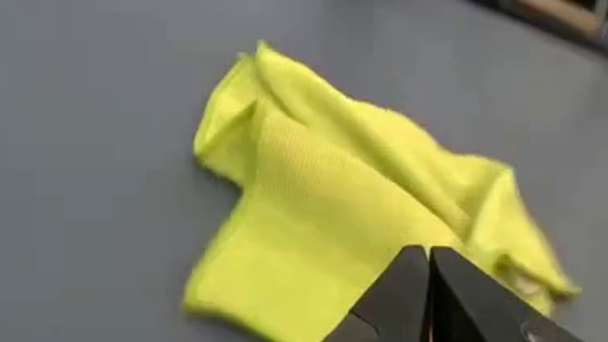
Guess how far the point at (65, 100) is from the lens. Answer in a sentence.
Its depth is about 296 millimetres.

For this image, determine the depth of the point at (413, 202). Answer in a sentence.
The depth is 262 millimetres.

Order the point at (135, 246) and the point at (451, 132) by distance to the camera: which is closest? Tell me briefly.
Looks like the point at (135, 246).

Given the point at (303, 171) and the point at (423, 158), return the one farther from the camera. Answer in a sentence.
The point at (423, 158) is deeper.

